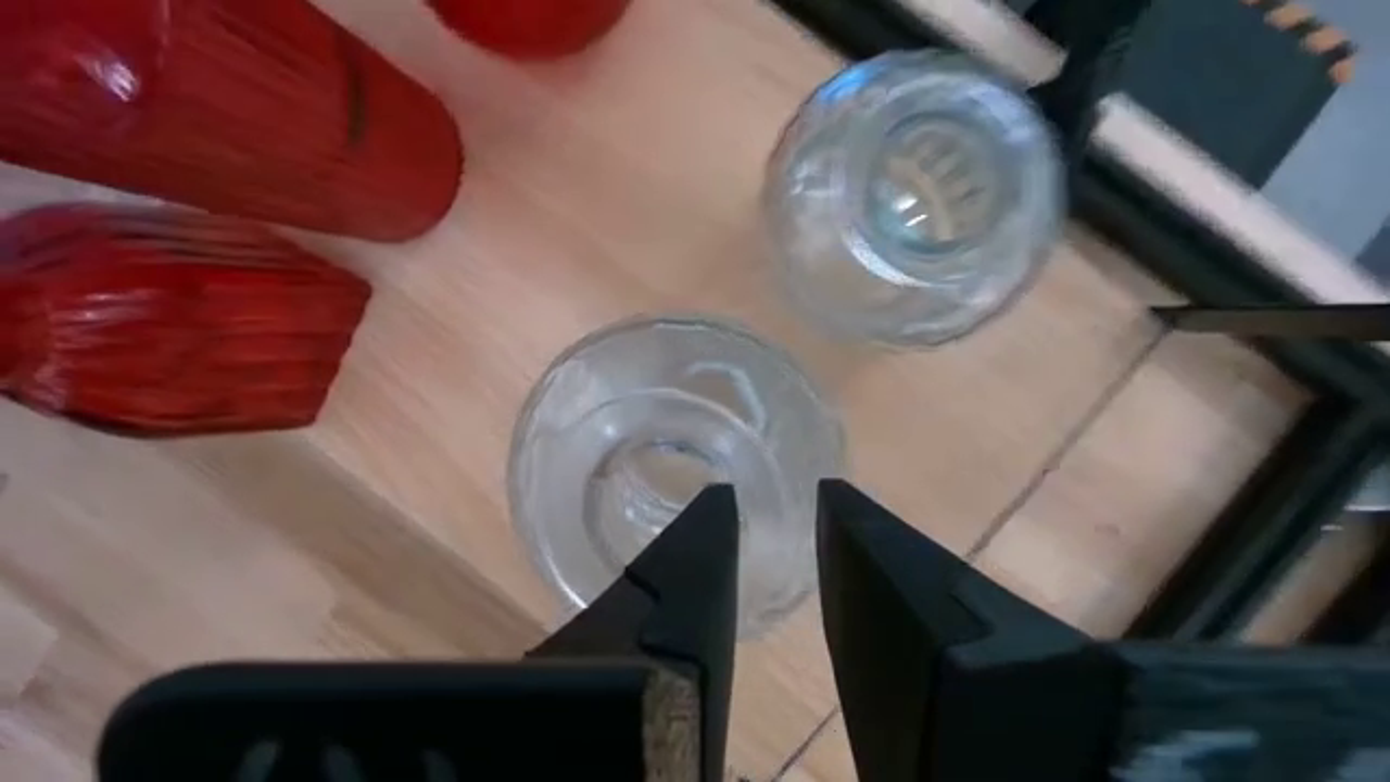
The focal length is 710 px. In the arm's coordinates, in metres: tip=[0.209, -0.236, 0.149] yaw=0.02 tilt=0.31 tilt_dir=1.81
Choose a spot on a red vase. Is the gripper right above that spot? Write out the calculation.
Red vase: pixel (213, 105)
Going straight down, the gripper lands at: (767, 432)
Gap right in the image ≈ -0.097 m
Gap up in the image ≈ 0.068 m
Image right, in the arm's axes = (cos(yaw), sin(yaw)) = (cos(0.02), sin(0.02)) = (1.000, 0.020)
Image up, in the arm's axes = (-sin(yaw), cos(yaw)) = (-0.020, 1.000)
Move = gap right × image right + gap up × image up = -0.097 × (1.000, 0.020) + 0.068 × (-0.020, 1.000) = (-0.098, 0.066) m
Goal = tip + move = (0.209, -0.236) + (-0.098, 0.066) = (0.111, -0.170) m
Length of the move = √((-0.098)² + 0.066²) = 0.118 m
Lined up (within 0.02 m)? 0.118 ≥ 0.02, so no
